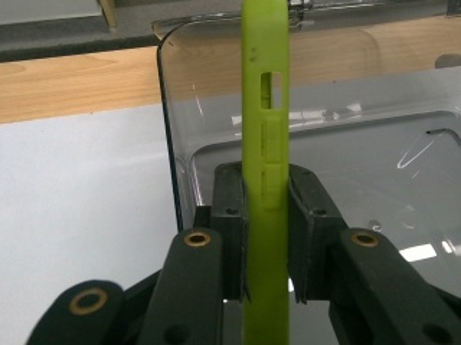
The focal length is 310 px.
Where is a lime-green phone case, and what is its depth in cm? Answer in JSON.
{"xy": [265, 144], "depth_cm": 9.4}
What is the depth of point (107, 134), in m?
0.234
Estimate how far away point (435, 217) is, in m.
0.204
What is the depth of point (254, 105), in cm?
9.4
